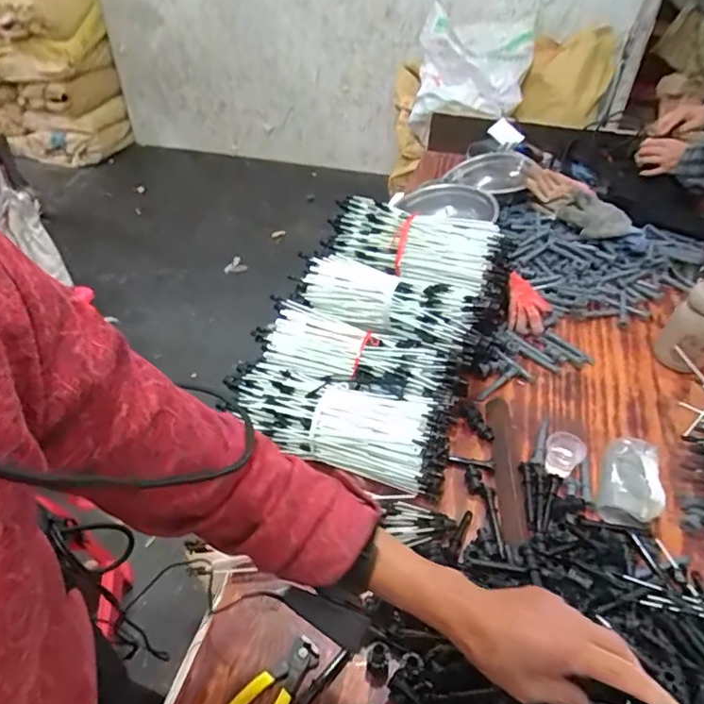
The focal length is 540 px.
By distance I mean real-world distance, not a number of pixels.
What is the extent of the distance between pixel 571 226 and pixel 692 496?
65.4 cm

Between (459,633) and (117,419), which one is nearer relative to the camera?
(117,419)

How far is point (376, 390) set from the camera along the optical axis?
76.7cm

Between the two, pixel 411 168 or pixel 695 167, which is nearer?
pixel 695 167

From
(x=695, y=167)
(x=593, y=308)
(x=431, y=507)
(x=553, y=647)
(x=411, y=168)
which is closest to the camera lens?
(x=553, y=647)

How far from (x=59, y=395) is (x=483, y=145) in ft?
4.903

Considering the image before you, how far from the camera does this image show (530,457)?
78.5 centimetres

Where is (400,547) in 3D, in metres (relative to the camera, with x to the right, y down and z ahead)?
(0.039, 0.158, 0.437)

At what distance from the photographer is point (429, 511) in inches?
27.24

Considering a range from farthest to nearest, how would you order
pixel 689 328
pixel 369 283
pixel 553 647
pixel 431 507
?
pixel 689 328
pixel 369 283
pixel 431 507
pixel 553 647

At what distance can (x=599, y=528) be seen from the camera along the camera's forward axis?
67.6cm

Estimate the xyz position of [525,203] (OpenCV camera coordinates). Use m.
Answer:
(0.398, -0.342, 1.243)

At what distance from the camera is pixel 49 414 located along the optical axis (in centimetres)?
24.1

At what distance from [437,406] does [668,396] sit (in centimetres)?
46.1

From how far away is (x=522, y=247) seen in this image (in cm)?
115.2

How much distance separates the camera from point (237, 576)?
2.123 feet

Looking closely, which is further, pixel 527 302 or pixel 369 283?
pixel 527 302

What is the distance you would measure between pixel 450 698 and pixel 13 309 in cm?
51.6

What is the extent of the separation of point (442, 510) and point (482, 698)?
24.3 centimetres

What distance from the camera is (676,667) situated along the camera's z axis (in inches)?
21.36

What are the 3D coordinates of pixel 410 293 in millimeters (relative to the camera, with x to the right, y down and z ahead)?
(88, -87, 805)

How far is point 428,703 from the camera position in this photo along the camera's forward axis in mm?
526

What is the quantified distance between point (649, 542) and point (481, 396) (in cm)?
30.6
